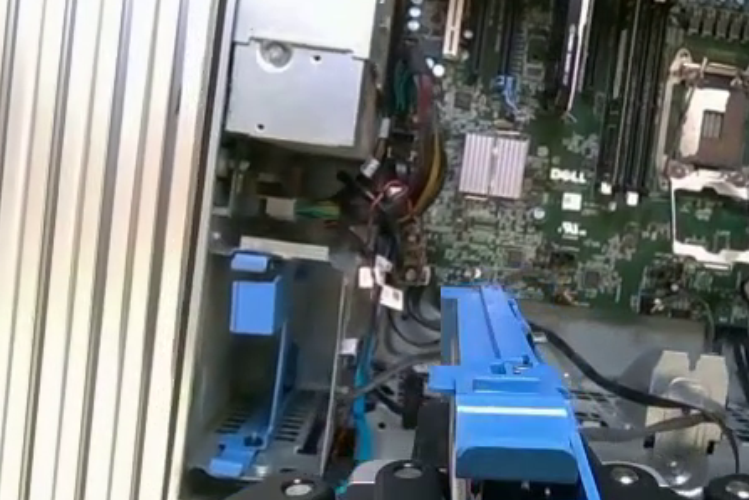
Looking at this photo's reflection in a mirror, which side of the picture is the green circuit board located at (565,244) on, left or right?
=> Left.
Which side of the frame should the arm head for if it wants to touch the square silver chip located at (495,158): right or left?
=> Right.
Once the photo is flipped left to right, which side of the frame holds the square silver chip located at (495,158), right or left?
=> Left.
